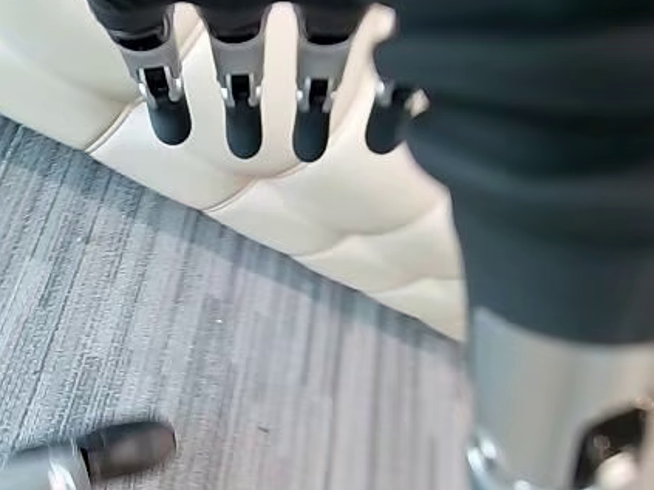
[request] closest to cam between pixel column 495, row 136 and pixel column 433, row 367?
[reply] Pixel column 495, row 136.
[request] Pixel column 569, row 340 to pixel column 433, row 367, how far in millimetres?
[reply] 1082 mm.
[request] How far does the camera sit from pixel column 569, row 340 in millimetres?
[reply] 70 mm.
